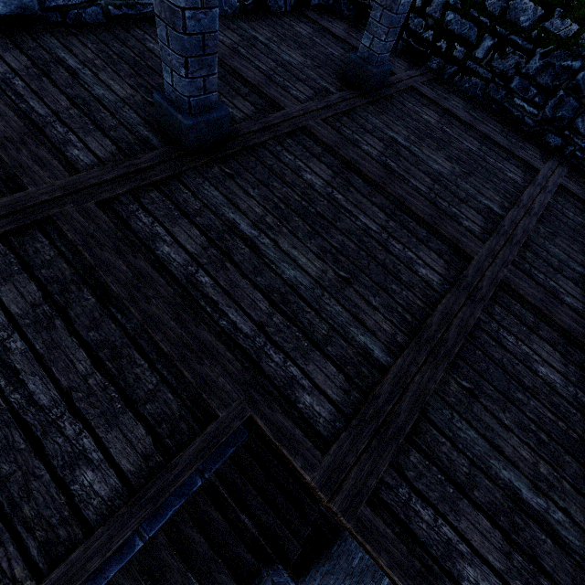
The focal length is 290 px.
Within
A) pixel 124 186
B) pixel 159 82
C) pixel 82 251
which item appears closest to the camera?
pixel 82 251

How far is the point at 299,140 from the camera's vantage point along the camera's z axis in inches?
144

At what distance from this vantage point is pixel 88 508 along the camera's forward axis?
4.96 feet

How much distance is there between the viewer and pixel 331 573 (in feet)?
25.1

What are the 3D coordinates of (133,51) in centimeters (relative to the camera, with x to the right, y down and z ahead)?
(-207, -314, 381)

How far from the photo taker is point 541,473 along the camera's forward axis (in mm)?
2174

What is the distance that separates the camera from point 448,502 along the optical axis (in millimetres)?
1923

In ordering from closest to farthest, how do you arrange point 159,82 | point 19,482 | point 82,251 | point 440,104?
point 19,482
point 82,251
point 159,82
point 440,104

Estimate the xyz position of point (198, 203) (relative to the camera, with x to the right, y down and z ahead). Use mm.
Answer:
(-880, -837, 2748)

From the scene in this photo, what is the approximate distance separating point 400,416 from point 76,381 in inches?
84.9

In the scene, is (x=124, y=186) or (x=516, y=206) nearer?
(x=124, y=186)

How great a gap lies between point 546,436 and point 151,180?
13.2 ft

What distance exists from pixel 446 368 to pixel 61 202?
343 centimetres

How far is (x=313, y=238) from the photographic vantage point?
113 inches

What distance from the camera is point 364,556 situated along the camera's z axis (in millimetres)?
7137

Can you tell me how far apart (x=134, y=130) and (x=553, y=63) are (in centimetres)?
662

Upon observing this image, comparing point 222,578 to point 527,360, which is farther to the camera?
point 222,578

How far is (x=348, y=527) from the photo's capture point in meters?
1.72

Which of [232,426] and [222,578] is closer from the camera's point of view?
[232,426]

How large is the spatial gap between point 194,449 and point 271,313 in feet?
3.47

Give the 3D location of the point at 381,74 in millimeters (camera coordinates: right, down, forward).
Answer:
(1397, -3418, 4586)

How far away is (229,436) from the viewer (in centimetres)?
193

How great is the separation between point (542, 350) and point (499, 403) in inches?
34.8
